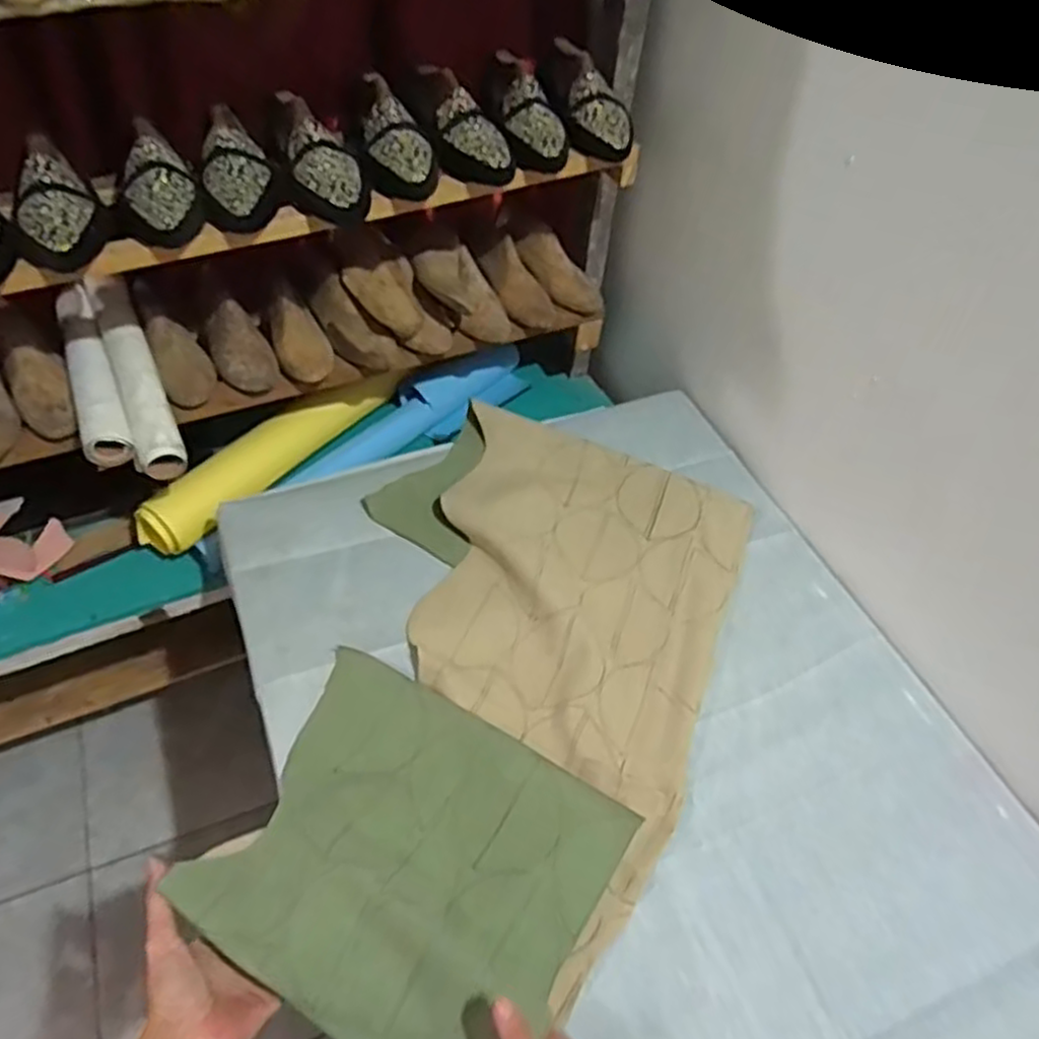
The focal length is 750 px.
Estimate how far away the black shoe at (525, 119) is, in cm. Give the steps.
Opposite edges: (495, 52), (555, 173)
Real size across the view: about 16.9 cm
Size in the image = sqrt((555 - 495)^2 + (173 - 52)^2) = 135 px
Depth = focal length * real size / size in the image = 750 * 16.9 / 135 = 93.9 cm
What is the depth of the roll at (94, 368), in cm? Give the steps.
Opposite edges: (61, 291), (114, 467)
Real size across the view: about 23.5 cm
Size in the image = sqrt((114 - 61)^2 + (467 - 291)^2) = 184 px
Depth = focal length * real size / size in the image = 750 * 23.5 / 184 = 95.8 cm
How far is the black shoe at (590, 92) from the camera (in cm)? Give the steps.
Opposite edges: (559, 37), (614, 163)
Real size across the view: about 17.8 cm
Size in the image = sqrt((614 - 559)^2 + (163 - 37)^2) = 137 px
Depth = focal length * real size / size in the image = 750 * 17.8 / 137 = 97.4 cm
